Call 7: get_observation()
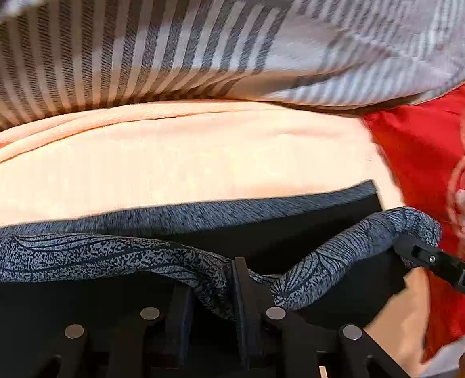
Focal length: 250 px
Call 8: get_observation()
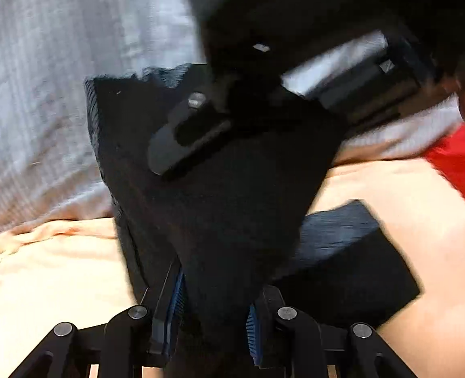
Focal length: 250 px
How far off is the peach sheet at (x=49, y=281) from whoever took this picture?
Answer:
Looks like 0.268 m.
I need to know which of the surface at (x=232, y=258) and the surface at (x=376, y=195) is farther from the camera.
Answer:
It's the surface at (x=376, y=195).
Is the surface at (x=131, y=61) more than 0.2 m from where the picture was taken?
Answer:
Yes
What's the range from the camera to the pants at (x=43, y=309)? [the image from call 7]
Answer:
Maybe 0.099 m.
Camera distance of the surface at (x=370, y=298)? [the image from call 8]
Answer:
Roughly 0.263 m.
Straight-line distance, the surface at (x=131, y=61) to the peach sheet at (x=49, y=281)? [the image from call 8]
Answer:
Just about 0.310 m.
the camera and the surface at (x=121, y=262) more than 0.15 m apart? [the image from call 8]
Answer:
Yes
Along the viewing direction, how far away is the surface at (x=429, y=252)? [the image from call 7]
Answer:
Maybe 0.138 m.
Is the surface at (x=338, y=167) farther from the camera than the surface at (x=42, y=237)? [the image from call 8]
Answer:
Yes
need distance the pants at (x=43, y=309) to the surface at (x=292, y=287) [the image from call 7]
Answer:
Close to 0.143 m.
